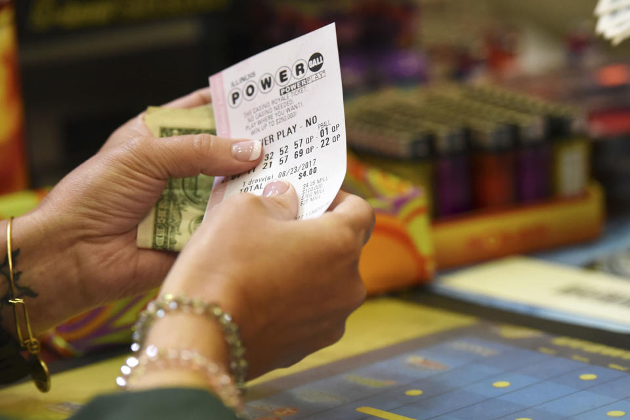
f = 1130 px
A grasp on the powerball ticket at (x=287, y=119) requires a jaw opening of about 8.4 cm.
